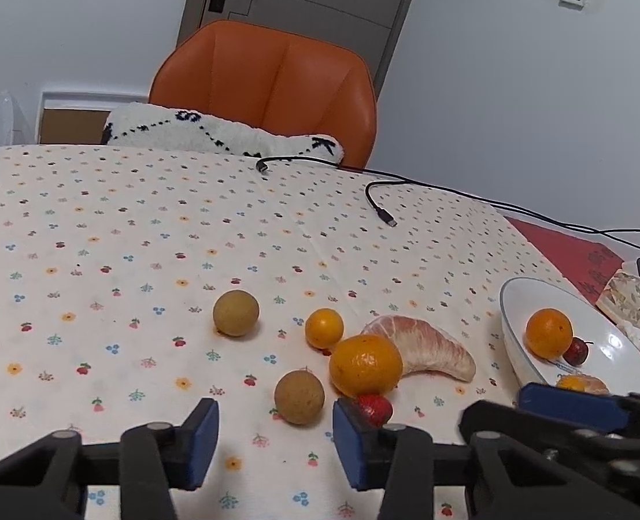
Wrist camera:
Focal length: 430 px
**Compute the norm of the vector from the point at (480, 65) to the point at (185, 214). Answer in cm. No need to be exact. Number only.**
131

**Figure out whether the point at (621, 356) or the point at (402, 22) is nearer the camera.**
point at (621, 356)

**the point at (185, 214) or the point at (502, 84) nearer to camera**
point at (185, 214)

